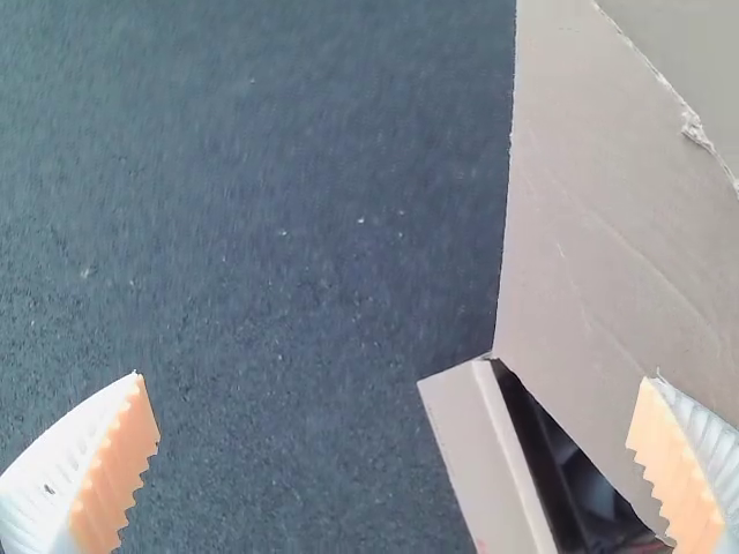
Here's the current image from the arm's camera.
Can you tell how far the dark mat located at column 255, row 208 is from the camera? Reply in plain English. The dark mat located at column 255, row 208 appears at a camera distance of 0.278 m.
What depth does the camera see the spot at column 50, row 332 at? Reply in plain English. The z-distance from the camera to the spot at column 50, row 332 is 0.247 m.
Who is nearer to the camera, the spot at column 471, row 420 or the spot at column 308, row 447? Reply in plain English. Between the spot at column 471, row 420 and the spot at column 308, row 447, the one closer to the camera is the spot at column 471, row 420.
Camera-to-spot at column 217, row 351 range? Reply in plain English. Looking through the camera, the spot at column 217, row 351 is about 0.261 m away.
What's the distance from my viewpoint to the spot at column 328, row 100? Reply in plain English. From where the picture was taken, the spot at column 328, row 100 is about 0.296 m away.
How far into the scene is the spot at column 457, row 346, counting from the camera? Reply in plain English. The distance between the camera and the spot at column 457, row 346 comes out to 0.281 m.
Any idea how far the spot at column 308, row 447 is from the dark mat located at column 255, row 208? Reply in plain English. In the real scene, the spot at column 308, row 447 and the dark mat located at column 255, row 208 are separated by 0.107 m, point to point.
